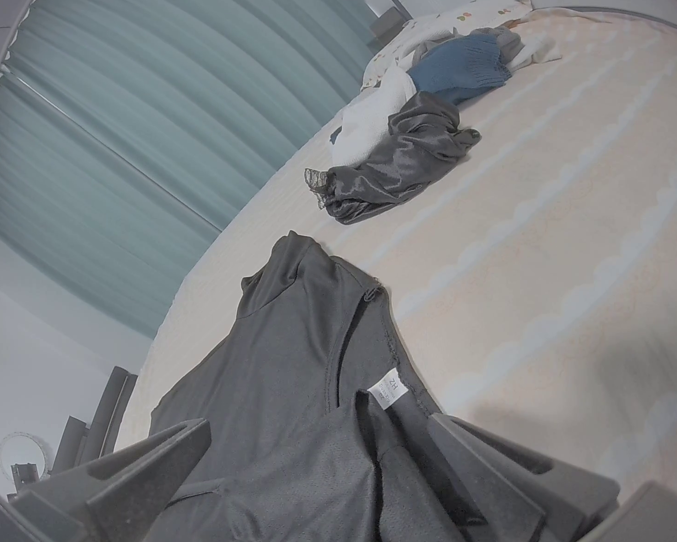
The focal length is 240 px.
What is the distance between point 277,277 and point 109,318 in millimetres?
2724

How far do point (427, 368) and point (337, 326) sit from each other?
0.302 ft

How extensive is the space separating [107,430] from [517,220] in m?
2.693

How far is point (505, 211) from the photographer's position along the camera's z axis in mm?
171

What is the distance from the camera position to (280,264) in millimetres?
326

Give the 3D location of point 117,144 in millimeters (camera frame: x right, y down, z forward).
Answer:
(-1415, -899, 1113)

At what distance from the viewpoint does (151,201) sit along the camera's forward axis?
1.393 metres

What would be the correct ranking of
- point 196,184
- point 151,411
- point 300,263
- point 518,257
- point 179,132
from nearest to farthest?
point 518,257 < point 300,263 < point 151,411 < point 179,132 < point 196,184

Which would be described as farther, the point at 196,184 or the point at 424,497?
the point at 196,184

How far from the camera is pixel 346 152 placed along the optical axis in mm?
316

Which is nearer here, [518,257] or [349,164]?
[518,257]

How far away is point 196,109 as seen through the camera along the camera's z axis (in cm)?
116.7

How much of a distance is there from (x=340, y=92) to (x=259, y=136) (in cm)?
55.7

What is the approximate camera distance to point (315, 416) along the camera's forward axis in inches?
6.60

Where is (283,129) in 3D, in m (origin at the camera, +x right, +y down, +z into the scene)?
(-0.319, -0.881, 1.360)

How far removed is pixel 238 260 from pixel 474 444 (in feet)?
2.157

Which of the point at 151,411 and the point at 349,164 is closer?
the point at 349,164

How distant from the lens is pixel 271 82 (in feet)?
3.897

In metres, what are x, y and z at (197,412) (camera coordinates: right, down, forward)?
(-0.208, 0.207, 0.281)

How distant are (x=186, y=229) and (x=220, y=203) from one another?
0.350 m

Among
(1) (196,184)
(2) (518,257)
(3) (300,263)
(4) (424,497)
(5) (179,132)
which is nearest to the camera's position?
(4) (424,497)

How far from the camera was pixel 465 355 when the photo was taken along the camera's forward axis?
13.2 cm

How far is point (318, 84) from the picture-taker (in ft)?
4.125
